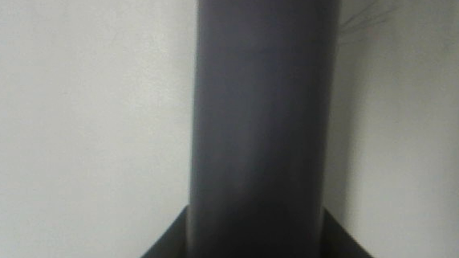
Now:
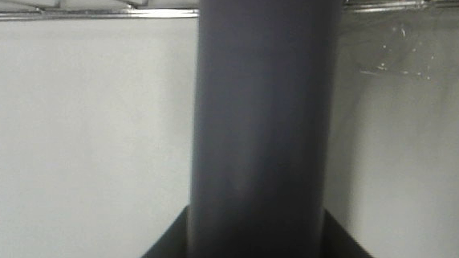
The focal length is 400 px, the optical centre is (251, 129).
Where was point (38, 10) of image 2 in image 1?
out of view
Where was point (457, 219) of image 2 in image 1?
[423, 99]
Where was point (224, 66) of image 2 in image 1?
moved
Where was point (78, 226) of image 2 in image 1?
[55, 121]
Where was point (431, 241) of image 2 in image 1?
[398, 122]
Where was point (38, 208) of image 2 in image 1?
[14, 104]
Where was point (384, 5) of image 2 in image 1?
out of view
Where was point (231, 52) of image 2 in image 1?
moved
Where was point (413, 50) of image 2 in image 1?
out of view
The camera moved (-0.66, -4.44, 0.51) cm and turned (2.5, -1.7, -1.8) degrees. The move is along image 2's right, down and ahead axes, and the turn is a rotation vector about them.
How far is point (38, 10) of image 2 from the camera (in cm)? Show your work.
Same point in image 1: out of view, so can't triangulate
Depth by eye ≈ 16.9 cm
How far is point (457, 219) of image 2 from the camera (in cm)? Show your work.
Same point in image 1: (423, 99)
Lens distortion: small
Corrected for the turn = (423, 99) rotated by (-2.5, 1.7, 1.8) degrees = (437, 122)
Shift in y = 122 − 219 = -97 px
Pixels from centre = 122 − 129 = -7 px
Depth = (focal length × move down − pixels from centre × move ahead) / shift = (400 × (-4.44) − (-7) × 0.51) / (-97) = (-1776 − (-3.57)) / (-97) = -1772.43 / (-97) = 18.3 cm
